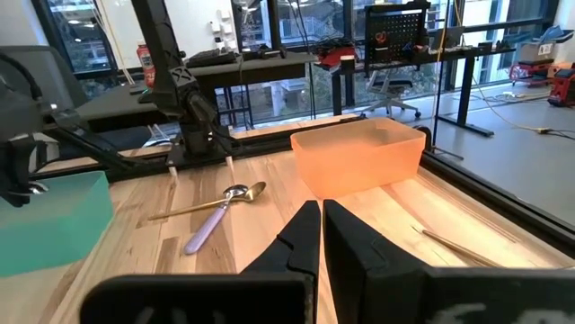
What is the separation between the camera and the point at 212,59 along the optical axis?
0.94 meters

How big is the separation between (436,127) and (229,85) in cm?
258.5

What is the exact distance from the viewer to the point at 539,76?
153.36 inches

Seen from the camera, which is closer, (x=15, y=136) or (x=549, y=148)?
(x=15, y=136)

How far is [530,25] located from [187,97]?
5.32 m

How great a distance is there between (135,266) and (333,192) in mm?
267

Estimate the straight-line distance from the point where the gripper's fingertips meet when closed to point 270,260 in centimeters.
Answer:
5.0

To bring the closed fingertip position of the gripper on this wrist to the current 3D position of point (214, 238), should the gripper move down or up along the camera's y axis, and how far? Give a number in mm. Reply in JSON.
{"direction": "down", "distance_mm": 77}

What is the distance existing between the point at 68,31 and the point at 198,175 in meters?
3.40

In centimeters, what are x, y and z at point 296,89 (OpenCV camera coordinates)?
(3.6, -85.0, 341.6)

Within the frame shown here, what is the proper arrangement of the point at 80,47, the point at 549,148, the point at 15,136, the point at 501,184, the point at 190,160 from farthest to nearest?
the point at 80,47 > the point at 549,148 > the point at 501,184 > the point at 190,160 > the point at 15,136

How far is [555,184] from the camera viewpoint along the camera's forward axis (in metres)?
1.89

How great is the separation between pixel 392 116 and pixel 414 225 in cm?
327.8

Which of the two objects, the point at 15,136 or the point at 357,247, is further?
the point at 15,136

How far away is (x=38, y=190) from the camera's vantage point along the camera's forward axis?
1.245 ft

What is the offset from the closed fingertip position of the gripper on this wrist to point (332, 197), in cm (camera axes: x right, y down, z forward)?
(4.7, 3.2, 31.6)

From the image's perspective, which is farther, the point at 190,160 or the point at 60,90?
the point at 60,90

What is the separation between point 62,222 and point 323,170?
0.32 metres

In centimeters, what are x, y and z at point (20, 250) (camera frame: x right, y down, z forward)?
(-30.6, 9.9, 32.3)

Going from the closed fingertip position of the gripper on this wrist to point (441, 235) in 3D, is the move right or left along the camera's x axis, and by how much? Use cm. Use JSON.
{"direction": "right", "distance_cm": 15.8}

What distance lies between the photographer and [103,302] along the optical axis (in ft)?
0.12

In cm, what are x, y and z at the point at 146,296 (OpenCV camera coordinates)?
(-1.8, 1.6, 3.5)

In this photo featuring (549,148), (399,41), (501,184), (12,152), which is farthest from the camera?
(549,148)

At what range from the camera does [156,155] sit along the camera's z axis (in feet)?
1.98

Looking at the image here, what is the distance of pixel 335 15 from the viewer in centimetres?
333.1

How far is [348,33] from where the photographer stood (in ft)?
11.12

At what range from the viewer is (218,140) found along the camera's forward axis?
596 mm
